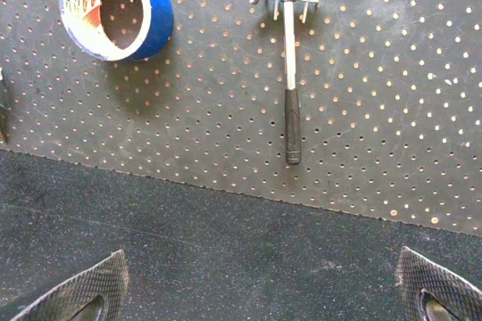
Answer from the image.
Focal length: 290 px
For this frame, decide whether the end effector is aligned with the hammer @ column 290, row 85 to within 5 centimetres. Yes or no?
Yes

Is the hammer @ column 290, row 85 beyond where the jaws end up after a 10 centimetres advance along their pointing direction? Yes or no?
Yes

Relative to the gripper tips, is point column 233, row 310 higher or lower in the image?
Lower

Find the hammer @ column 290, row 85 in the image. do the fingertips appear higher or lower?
Lower

